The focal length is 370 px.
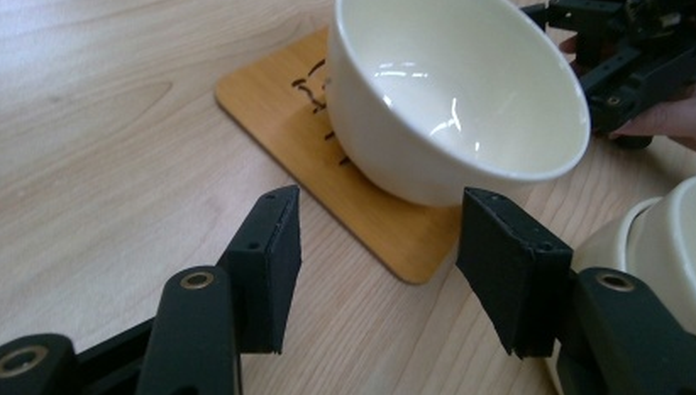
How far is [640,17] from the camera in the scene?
0.222 meters

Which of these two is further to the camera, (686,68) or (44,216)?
(686,68)

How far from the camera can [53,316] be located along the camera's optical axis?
4.67 inches

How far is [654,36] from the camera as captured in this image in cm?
21.4

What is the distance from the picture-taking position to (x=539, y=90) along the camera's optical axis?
0.593ft

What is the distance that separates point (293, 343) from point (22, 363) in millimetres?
97

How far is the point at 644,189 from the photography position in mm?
281

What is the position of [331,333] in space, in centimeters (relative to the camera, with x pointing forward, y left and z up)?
(14.7, 0.7, -5.4)

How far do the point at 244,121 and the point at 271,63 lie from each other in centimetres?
4.4

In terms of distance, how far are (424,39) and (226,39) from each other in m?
0.108

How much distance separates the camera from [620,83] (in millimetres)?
210

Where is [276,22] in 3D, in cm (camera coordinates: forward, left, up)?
(22.0, 4.3, 10.5)

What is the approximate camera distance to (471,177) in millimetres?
117

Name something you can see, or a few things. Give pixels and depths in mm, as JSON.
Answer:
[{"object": "wooden coaster", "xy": [280, 94], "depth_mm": 191}]

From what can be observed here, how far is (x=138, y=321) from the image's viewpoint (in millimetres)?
126

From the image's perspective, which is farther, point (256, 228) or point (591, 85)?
point (591, 85)

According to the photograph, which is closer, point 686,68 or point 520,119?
point 520,119

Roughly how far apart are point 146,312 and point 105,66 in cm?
11.4
